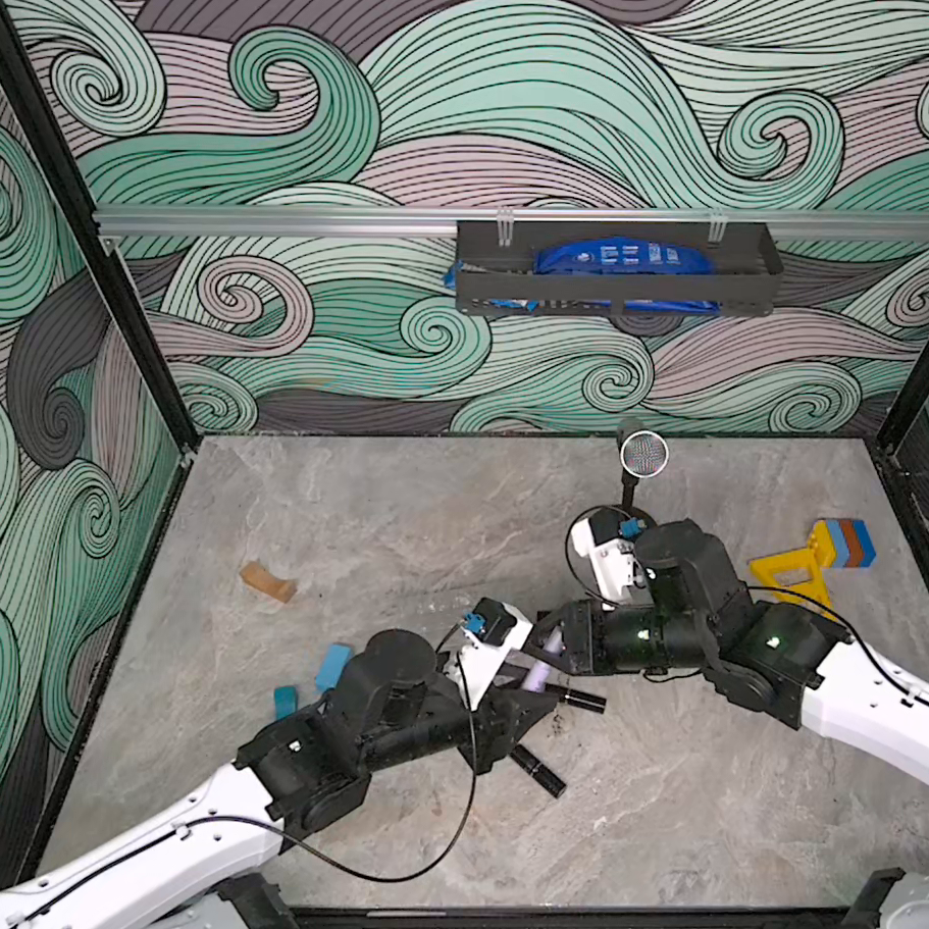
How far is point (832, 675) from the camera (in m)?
0.520
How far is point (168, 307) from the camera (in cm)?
109.1
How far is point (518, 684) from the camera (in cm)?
71.5
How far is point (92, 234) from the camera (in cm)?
96.6
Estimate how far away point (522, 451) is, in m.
1.229
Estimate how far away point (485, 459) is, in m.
1.212
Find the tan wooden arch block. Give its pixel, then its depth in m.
(253, 573), 1.053 m
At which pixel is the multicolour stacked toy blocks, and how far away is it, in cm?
(852, 544), 105.9 cm
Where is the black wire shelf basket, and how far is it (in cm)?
(506, 268), 94.1 cm
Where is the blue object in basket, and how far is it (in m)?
(589, 257), 0.945 m
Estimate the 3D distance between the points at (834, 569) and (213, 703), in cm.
86.7
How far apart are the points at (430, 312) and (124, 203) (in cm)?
42.2
